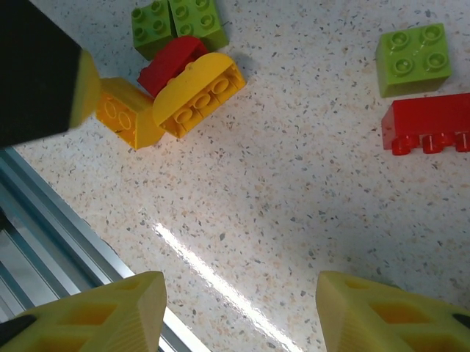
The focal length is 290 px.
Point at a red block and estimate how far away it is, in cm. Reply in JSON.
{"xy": [433, 122], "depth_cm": 14.0}
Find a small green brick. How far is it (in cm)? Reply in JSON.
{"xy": [154, 31], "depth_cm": 20.7}
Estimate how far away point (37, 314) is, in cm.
6.4
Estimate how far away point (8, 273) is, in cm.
24.2
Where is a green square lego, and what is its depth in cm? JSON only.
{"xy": [412, 56], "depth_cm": 15.8}
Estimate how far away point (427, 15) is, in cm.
17.7
